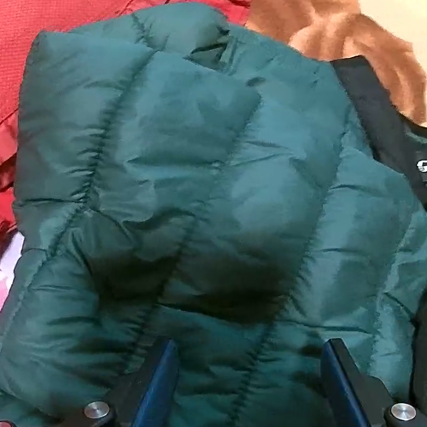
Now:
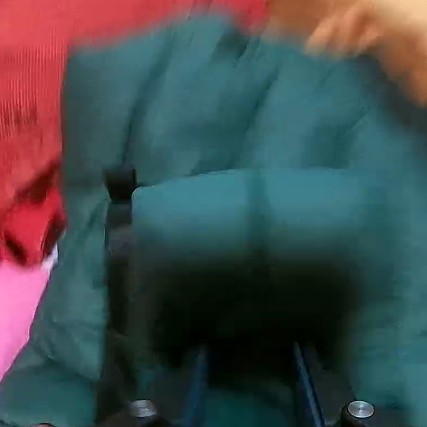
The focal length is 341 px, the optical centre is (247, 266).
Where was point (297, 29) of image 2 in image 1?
[276, 31]
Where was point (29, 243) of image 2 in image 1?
out of view
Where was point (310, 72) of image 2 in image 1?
[290, 83]
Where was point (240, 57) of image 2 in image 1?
[217, 60]
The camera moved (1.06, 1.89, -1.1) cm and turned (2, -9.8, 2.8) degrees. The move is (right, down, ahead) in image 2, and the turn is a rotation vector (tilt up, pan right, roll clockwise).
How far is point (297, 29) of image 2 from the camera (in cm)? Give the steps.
Match in image 1: (276, 31)
Lens distortion: too large to triangulate
Depth ≈ 23.0 cm
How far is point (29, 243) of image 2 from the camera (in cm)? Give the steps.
Match in image 1: out of view, so can't triangulate
Depth ≈ 17.6 cm
